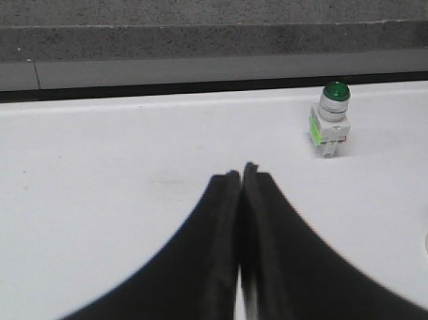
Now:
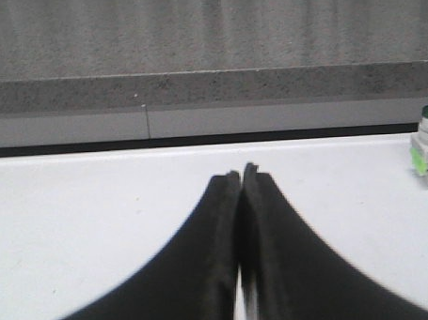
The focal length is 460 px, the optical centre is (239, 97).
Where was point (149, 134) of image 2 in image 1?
[38, 85]
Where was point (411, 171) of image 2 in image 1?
[307, 135]
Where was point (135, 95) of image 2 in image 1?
[19, 49]
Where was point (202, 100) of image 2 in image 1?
[99, 56]
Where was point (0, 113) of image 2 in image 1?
out of view
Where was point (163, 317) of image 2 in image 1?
on the gripper
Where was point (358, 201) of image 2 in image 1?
hidden
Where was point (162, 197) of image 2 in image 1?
[53, 167]
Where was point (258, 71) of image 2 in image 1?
[161, 28]
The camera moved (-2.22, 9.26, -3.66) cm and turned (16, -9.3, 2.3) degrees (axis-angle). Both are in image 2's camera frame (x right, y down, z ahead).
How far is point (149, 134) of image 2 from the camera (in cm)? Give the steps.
Match in image 1: (38, 85)
Lens distortion: small
Corrected for the turn = (38, 85) rotated by (-16, 9.3, -2.3) degrees = (119, 220)
Disparity in y = 220 - 134 = 86 px
Pixels from centre = 220 - 97 = 123 px
Depth = (focal length · move down - pixels from centre · move ahead) / disparity = (460 · 9.26 - 123 · (-3.66)) / 86 = (4259.6 - (-450.18)) / 86 = 4709.78 / 86 = 54.8 cm
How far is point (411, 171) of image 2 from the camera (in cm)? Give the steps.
Match in image 1: (307, 135)
Lens distortion: small
Corrected for the turn = (307, 135) rotated by (-16, 9.3, -2.3) degrees = (398, 271)
Disparity in y = 271 - 171 = 100 px
Pixels from centre = 271 - 97 = 174 px
Depth = (focal length · move down - pixels from centre · move ahead) / disparity = (460 · 9.26 - 174 · (-3.66)) / 100 = (4259.6 - (-636.84)) / 100 = 4896.44 / 100 = 49.0 cm
